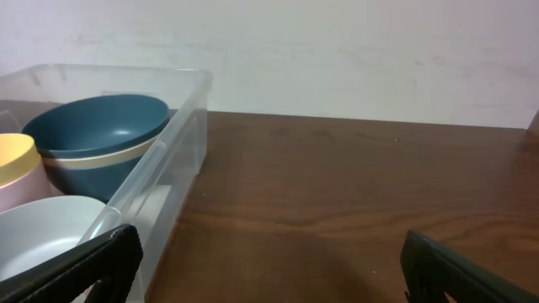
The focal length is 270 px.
(1) How far would the fingers have to move in a straight line to touch the dark blue bowl at (101, 135)? Roughly is fine. Reply in plain English.
Solution: Straight-line range from the fingertips to the dark blue bowl at (101, 135): 0.39 metres.
(2) From the wrist camera view, is the yellow cup at (17, 164) on the gripper's left side? Yes or no?
Solution: yes
(3) Moving forward 0.08 metres along where it's aimed, does the hand stay short of the yellow cup at (17, 164)? Yes or no?
Solution: yes
(4) Looking at this photo, what's the depth of the container at (164, 160)? Roughly is fine. Reply in plain English.
Solution: From the viewpoint of this photo, the container at (164, 160) is 0.23 metres away.
(5) The gripper must shift which way to line up with the container at (164, 160), left or right? Reply in plain English.
Solution: With the gripper as reference, the container at (164, 160) sits to the left.
(6) How far should you strafe to line up with the pale bowl at (42, 231)? Roughly is fine. Reply in plain English.
Solution: Compared with the fingertips, the pale bowl at (42, 231) sits off to the side by 0.21 metres left.
